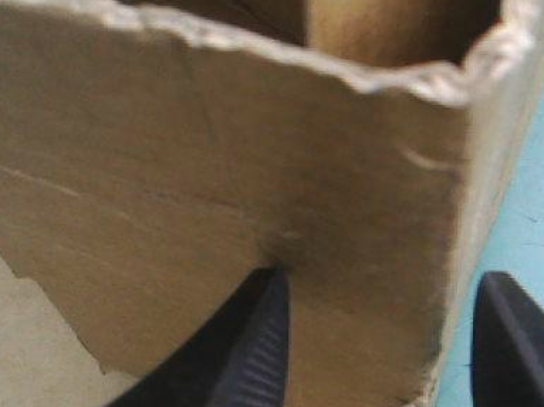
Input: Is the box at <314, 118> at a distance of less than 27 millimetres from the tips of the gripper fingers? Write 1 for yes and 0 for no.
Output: 0
